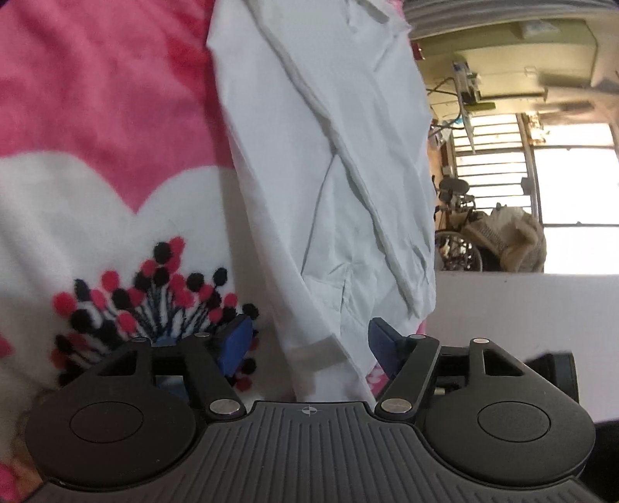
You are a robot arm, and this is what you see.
> The pink flowered blanket located at (97,116) — depth?
1: 20 centimeters 2: 8 centimeters 3: 13 centimeters
2
> Tell me if the surface at (534,175) is farther away than the wheelchair located at (457,235).
1: No 2: Yes
2
> What's the spatial distance between the surface at (377,326) and the wheelchair located at (457,235)?
1: 165 centimeters 2: 87 centimeters
1
> How far into the scene is the white shirt located at (329,174), counting from the camera?
1: 14 centimeters 2: 21 centimeters 3: 9 centimeters 4: 33 centimeters
2
> how far away is the surface at (81,365) from the camera in this shot
1: 21 centimeters 2: 8 centimeters 3: 13 centimeters 4: 5 centimeters
2
> depth from camera for the surface at (558,280)
1: 43 centimeters 2: 94 centimeters
2
